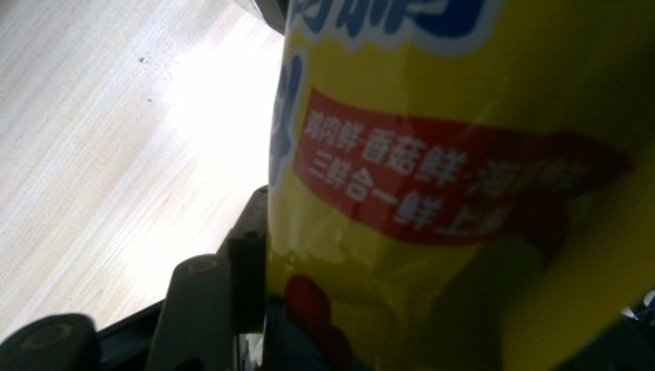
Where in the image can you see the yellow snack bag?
[462, 194]

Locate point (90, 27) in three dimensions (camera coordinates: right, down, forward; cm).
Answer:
(-10.5, -7.0, 14.8)

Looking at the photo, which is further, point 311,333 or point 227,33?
point 227,33

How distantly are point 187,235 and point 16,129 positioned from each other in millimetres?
177

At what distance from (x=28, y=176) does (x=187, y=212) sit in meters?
0.129

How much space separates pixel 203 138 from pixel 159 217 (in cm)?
7.4

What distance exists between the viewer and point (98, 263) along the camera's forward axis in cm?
24.1

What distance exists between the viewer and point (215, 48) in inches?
8.41

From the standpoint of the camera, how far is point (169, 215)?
27.1cm

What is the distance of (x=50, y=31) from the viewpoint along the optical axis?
136 mm

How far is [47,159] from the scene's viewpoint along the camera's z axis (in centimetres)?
17.0

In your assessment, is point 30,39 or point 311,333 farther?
point 30,39

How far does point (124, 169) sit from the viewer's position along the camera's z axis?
21.3 cm

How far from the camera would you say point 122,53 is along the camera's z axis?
0.169m

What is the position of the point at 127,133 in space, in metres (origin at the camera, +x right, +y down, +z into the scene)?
(-0.120, -0.031, 0.202)

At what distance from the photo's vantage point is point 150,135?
8.43 inches

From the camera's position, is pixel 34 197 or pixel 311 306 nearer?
pixel 311 306

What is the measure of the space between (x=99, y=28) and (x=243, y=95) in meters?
0.111
